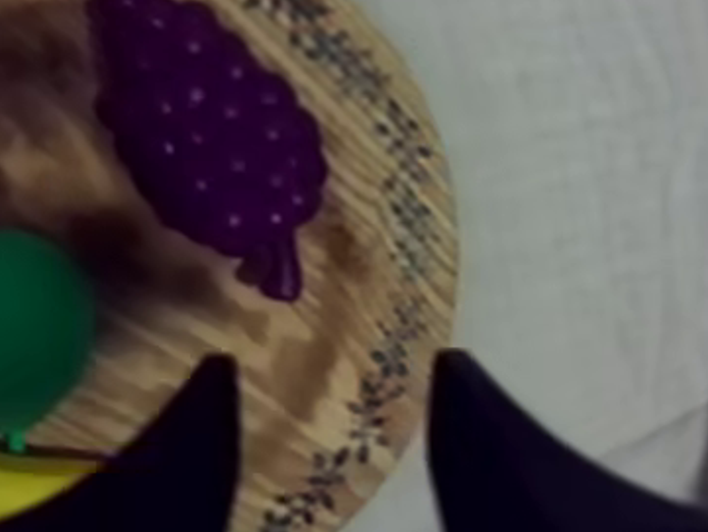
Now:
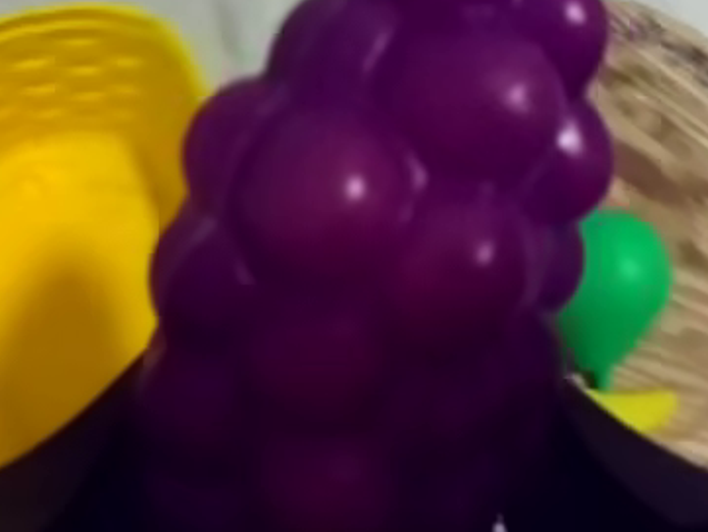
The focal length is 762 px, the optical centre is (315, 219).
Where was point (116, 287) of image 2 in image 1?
out of view
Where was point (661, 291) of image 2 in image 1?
[59, 377]
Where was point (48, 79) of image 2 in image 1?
out of view
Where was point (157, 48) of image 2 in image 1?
out of view
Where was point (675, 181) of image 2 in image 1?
hidden
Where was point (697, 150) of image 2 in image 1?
hidden
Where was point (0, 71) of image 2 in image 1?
out of view
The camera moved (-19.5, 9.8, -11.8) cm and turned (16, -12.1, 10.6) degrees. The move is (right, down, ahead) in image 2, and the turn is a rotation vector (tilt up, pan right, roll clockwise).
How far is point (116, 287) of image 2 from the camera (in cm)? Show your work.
Same point in image 1: out of view, so can't triangulate
Depth by eye ≈ 39.2 cm
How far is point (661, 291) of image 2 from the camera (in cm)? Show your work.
Same point in image 1: (59, 377)
Lens distortion: too large to triangulate
Depth by eye ≈ 35.5 cm
